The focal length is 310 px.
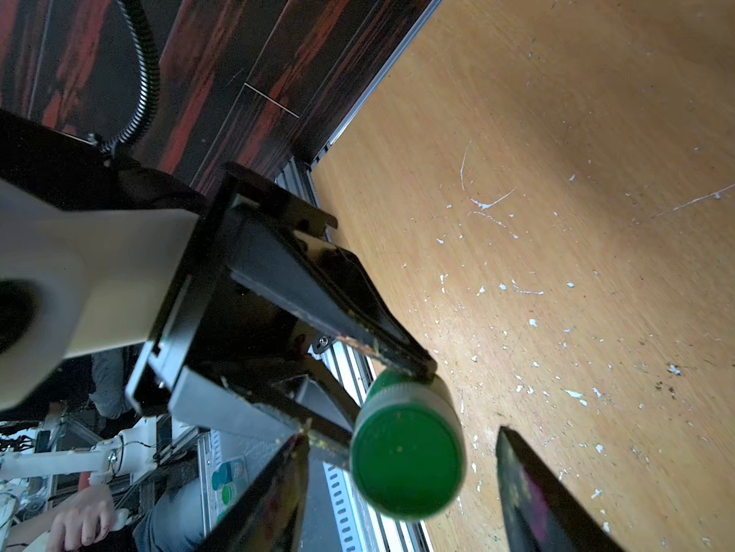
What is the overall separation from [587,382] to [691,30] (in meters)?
0.32

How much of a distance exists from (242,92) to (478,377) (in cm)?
60.2

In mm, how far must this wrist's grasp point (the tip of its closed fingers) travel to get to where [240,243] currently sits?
84

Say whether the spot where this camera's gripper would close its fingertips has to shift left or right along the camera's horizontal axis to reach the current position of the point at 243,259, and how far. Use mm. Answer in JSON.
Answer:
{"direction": "left", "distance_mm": 53}

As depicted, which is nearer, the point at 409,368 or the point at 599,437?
the point at 409,368

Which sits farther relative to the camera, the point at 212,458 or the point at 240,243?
the point at 212,458

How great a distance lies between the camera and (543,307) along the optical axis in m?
0.31

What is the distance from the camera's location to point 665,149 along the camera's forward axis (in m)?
0.26

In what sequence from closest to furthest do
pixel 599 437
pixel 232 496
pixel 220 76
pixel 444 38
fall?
pixel 599 437 → pixel 444 38 → pixel 220 76 → pixel 232 496

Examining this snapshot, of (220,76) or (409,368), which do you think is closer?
(409,368)

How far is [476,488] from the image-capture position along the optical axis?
0.33 metres

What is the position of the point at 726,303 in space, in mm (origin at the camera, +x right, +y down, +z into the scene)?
(285, 21, 219)

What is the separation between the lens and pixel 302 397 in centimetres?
14.0

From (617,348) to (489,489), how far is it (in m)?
0.19

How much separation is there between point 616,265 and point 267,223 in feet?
1.03

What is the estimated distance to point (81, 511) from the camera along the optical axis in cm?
72.5

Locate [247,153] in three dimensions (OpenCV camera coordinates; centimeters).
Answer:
(-25.1, -24.3, 68.1)

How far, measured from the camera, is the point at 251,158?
2.264ft

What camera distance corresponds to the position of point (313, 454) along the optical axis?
10.9 centimetres

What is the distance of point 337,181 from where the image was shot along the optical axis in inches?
22.97

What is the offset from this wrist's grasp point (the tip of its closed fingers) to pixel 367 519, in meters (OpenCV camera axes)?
(-0.007, 0.261, 0.331)

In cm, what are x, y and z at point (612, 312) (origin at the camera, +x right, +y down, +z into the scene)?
(23.0, 3.2, 26.9)

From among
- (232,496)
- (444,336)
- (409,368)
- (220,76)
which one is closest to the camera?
(409,368)

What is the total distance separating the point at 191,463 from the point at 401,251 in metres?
0.82

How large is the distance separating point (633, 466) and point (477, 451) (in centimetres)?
14.4

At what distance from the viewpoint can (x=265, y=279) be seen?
0.11m

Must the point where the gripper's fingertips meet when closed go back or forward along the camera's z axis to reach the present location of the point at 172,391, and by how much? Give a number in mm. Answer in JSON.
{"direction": "forward", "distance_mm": 26}
